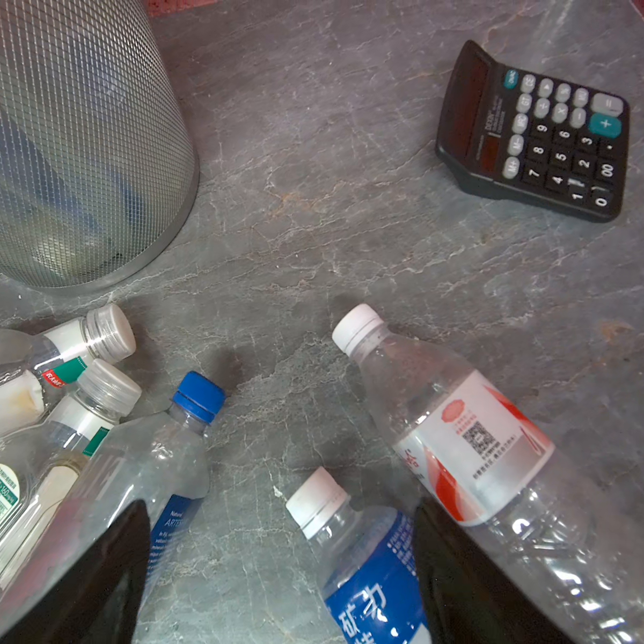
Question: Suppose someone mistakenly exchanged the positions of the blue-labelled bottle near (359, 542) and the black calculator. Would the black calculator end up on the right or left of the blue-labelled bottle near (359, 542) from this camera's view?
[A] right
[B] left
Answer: [B]

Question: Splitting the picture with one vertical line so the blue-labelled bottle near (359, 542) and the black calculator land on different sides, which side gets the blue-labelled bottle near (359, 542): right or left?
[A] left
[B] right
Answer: [A]

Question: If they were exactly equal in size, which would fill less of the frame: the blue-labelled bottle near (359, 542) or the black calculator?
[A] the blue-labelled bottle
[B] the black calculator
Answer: [B]

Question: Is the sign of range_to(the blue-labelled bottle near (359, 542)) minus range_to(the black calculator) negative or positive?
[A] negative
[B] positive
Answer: [A]

